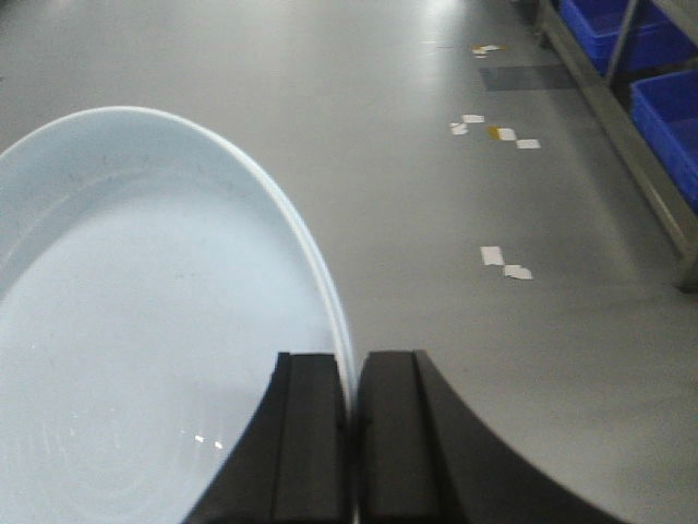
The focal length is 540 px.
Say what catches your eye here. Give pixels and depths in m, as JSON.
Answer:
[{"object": "pale plate", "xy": [143, 329], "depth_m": 0.182}]

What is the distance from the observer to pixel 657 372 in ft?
3.936

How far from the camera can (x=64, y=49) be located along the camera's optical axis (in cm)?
241.6

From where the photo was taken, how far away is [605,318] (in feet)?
4.350

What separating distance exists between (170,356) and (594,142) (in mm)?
1901

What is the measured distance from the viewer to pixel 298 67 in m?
2.194

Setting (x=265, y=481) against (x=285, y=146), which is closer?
(x=265, y=481)

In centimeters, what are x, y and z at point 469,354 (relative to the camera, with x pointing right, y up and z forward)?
(28.5, -26.1, 127.6)

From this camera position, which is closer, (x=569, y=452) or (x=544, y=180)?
(x=569, y=452)

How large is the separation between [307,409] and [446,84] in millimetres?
2125

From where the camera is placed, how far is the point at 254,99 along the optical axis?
200.0cm

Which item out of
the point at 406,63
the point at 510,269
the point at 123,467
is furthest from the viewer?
the point at 406,63

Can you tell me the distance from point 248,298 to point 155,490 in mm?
68

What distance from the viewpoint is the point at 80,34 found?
2.543 m

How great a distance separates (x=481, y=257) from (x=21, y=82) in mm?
1917

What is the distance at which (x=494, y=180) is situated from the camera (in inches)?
65.57

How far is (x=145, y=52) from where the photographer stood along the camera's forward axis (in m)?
2.336

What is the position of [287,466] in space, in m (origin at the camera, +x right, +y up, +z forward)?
(-0.009, -0.034, 0.082)
